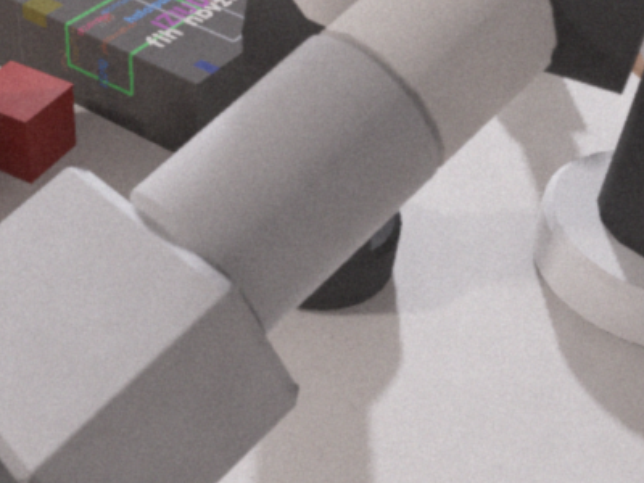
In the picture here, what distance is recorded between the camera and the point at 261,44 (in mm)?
446

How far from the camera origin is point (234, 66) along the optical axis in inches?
23.34

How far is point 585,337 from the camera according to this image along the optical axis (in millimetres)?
535

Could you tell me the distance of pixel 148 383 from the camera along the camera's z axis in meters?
0.22

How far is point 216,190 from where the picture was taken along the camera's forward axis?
0.25m

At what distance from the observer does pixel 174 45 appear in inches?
23.33

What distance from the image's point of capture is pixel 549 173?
633 mm

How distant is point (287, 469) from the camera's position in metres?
0.46

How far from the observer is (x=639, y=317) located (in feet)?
1.70
